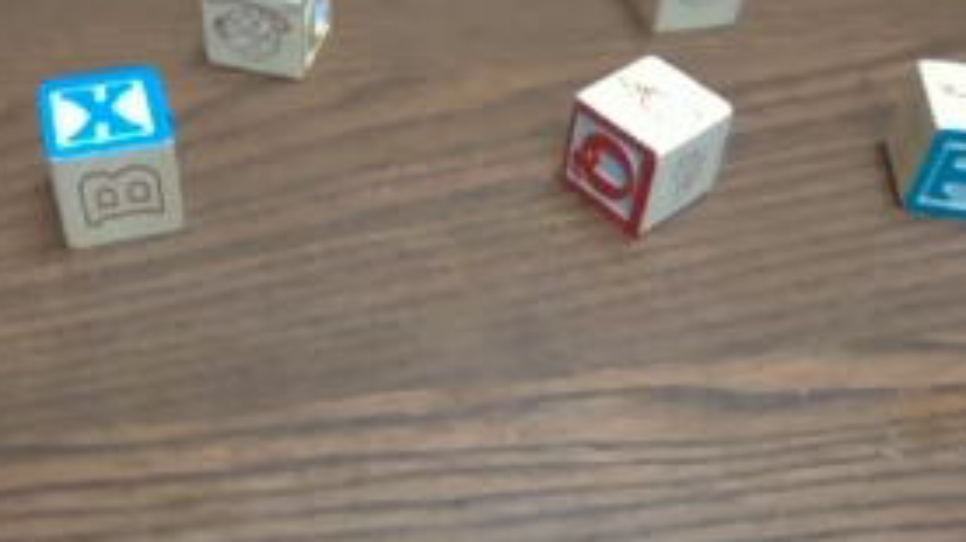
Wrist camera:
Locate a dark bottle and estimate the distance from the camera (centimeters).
Not in view.
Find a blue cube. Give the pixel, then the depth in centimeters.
(110, 159), 27 cm
